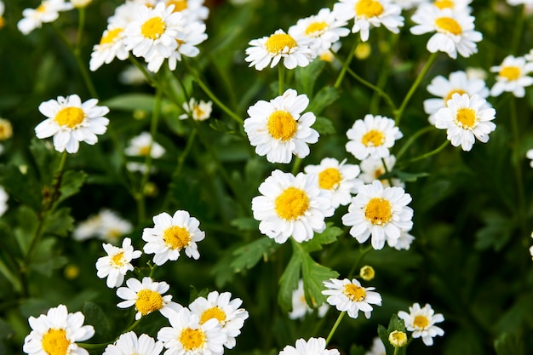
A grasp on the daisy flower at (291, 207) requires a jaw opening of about 20 mm.
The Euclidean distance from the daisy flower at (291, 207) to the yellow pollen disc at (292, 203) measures 1 mm.
